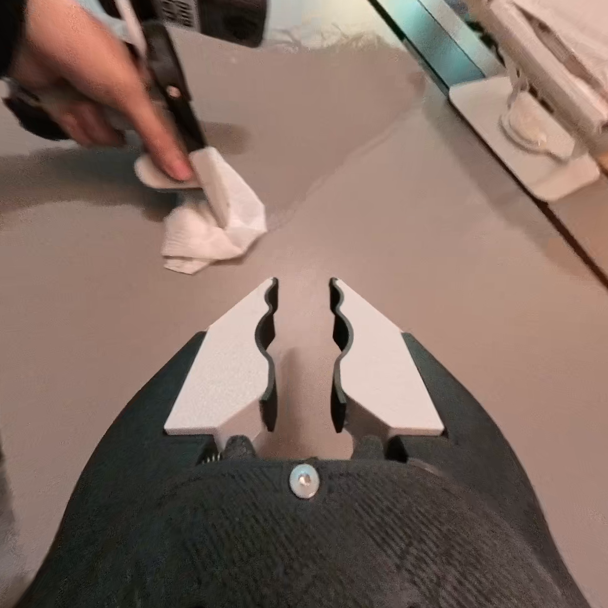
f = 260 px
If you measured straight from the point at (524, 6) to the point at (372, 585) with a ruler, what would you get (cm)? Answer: 47.3 centimeters.
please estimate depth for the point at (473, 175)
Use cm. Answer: 33.9 centimeters.
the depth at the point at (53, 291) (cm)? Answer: 20.1 centimeters.
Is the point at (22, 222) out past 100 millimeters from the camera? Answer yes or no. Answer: Yes.
